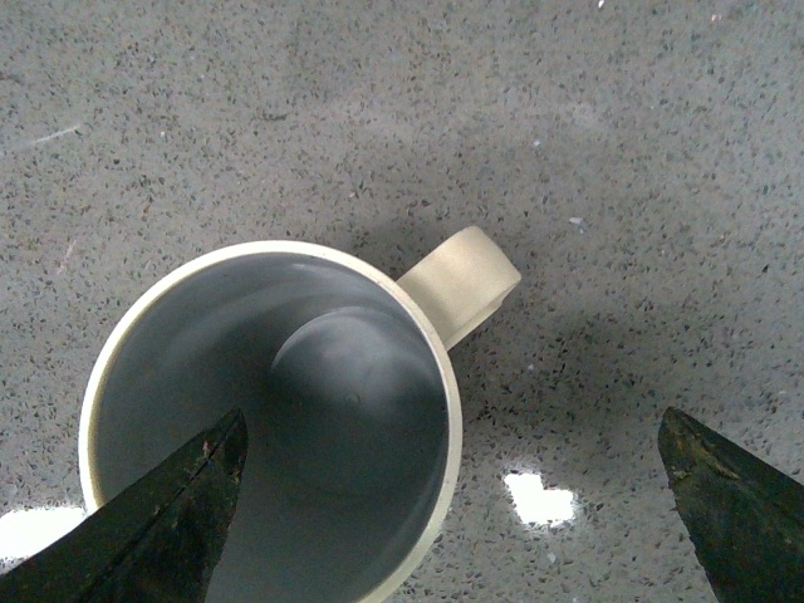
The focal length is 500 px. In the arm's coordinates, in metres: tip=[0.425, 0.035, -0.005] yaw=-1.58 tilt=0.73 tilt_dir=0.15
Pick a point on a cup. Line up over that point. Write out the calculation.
Cup: pixel (289, 332)
Going straight down, the gripper lands at: (442, 419)
Gap right in the picture ~ -0.064 m
Gap up in the picture ~ 0.030 m
Picture right, in the arm's axes = (cos(yaw), sin(yaw)) = (cos(-1.58), sin(-1.58)) = (-0.009, -1.000)
Picture up, in the arm's axes = (-sin(yaw), cos(yaw)) = (1.000, -0.009)
Move = gap right * picture right + gap up * picture up = -0.064 * (-0.009, -1.000) + 0.030 * (1.000, -0.009) = (0.031, 0.064) m
Goal = tip + move = (0.425, 0.035) + (0.031, 0.064) = (0.456, 0.099) m
Length of the move = sqrt(0.031**2 + 0.064**2) = 0.071 m
Already lined up (within 0.02 m)? 0.071 >= 0.02, so no
